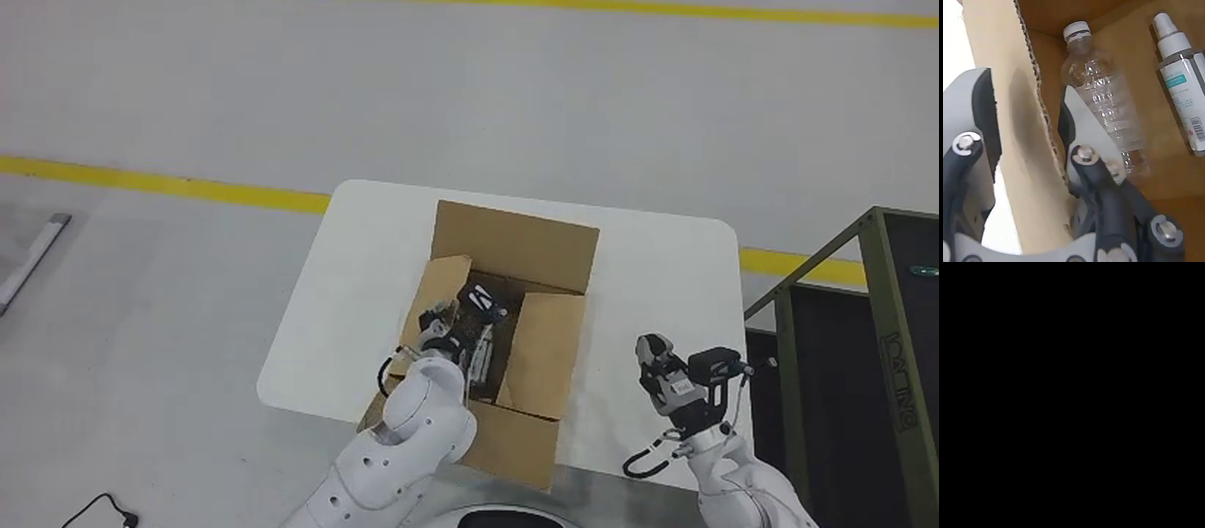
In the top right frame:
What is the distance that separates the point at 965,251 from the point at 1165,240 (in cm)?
5.4

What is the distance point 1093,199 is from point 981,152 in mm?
39

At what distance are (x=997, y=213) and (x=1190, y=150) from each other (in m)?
0.325

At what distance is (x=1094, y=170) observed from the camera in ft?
0.285

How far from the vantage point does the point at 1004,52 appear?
13.0 cm

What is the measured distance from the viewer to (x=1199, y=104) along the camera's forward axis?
0.233 meters

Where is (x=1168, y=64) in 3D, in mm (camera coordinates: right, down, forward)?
(87, -61, 241)

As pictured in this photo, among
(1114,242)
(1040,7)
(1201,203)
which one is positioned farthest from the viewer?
(1201,203)

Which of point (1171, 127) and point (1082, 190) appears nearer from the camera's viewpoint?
point (1082, 190)

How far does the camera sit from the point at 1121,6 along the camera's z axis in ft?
0.914

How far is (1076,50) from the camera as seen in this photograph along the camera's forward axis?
27.6cm

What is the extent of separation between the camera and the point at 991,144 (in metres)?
0.101

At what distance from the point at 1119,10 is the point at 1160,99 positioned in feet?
0.366

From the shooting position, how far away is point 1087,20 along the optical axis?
284mm

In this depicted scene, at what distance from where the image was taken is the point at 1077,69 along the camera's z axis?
0.273 metres

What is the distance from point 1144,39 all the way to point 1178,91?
0.076m

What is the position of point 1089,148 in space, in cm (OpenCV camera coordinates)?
(0.5, 0.6, 9.5)

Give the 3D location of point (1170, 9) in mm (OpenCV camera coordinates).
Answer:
(102, -127, 262)

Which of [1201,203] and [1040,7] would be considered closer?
[1040,7]

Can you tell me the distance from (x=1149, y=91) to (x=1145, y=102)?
0.040 ft

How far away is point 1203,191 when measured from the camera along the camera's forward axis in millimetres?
280

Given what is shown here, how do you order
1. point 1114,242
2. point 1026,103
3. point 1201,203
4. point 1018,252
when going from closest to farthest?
point 1114,242, point 1026,103, point 1201,203, point 1018,252
